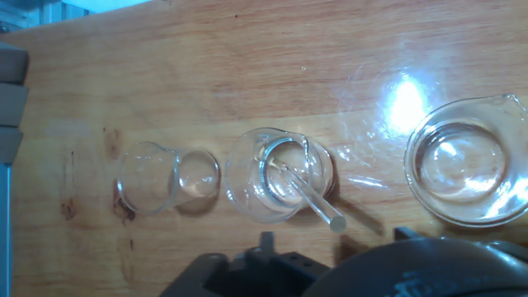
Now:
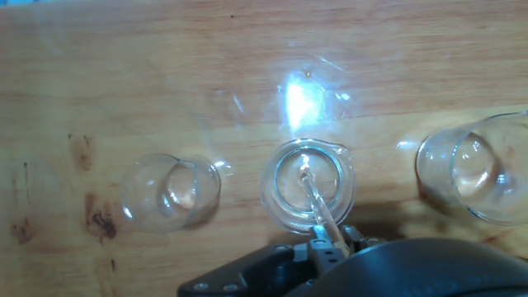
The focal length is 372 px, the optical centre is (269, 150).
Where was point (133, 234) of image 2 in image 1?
[148, 218]
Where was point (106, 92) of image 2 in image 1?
[132, 91]
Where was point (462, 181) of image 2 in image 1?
[467, 181]
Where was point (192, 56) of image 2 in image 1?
[201, 55]
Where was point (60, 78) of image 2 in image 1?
[100, 79]
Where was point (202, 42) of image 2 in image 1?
[210, 42]
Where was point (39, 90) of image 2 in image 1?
[84, 90]
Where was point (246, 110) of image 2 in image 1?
[245, 104]
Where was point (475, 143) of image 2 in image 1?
[484, 139]
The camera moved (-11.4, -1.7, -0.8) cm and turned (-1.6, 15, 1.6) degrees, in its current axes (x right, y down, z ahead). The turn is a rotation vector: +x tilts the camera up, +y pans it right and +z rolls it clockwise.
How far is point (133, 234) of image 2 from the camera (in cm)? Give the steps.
In image 1: (148, 218)
Lens distortion: small
Without the rotation = (148, 218) rotated by (1.6, -15, -1.6) degrees = (30, 221)
Disparity in x = 30 − 133 = -103 px
Pixels from centre = 30 − 269 = -239 px
Depth = (focal length × move right − pixels from centre × move ahead) / disparity = (372 × (-11.4) − (-239) × (-0.8)) / (-103) = (-4240.8 − 191.2) / (-103) = -4432 / (-103) = 43.0 cm
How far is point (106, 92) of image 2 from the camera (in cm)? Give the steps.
In image 1: (132, 91)
Lens distortion: small
Without the rotation = (132, 91) rotated by (1.6, -15, -1.6) degrees = (3, 77)
Disparity in x = 3 − 106 = -103 px
Pixels from centre = 3 − 269 = -266 px
Depth = (focal length × move right − pixels from centre × move ahead) / disparity = (372 × (-11.4) − (-266) × (-0.8)) / (-103) = (-4240.8 − 212.8) / (-103) = -4453.6 / (-103) = 43.2 cm
